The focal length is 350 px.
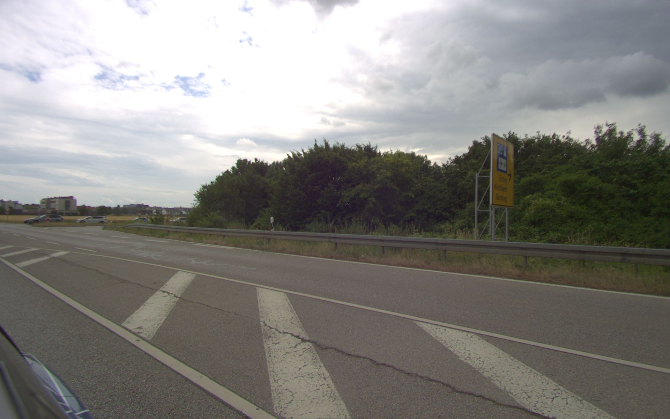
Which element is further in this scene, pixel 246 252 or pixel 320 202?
pixel 320 202

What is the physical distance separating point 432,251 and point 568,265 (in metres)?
3.59

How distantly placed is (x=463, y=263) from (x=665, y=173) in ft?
40.7

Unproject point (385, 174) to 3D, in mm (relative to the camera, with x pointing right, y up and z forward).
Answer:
(3128, 1873, 19648)

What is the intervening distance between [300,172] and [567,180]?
14.7 meters

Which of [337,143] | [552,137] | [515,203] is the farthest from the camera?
[337,143]

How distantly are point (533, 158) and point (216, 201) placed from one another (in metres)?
25.5

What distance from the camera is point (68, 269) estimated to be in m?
9.64

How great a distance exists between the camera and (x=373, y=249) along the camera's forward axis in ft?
36.7

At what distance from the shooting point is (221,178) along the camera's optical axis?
3668cm

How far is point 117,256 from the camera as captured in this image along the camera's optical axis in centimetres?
1235

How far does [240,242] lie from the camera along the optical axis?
15.7 m

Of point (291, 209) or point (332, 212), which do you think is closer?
point (291, 209)

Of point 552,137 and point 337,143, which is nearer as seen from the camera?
point 552,137

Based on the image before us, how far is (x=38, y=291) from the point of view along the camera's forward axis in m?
6.79

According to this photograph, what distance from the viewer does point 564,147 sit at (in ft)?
64.0

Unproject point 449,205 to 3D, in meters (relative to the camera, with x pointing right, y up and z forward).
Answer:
(6.70, 0.14, 19.50)

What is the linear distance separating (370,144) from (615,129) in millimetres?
15079

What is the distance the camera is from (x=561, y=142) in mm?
19602

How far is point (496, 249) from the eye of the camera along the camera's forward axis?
8.49 metres

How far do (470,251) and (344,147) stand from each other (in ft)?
63.7

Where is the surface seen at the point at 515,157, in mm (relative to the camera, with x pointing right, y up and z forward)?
(5937, 1589, 11134)

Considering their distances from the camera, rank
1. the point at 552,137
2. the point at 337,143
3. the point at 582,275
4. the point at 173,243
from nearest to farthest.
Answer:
the point at 582,275, the point at 173,243, the point at 552,137, the point at 337,143
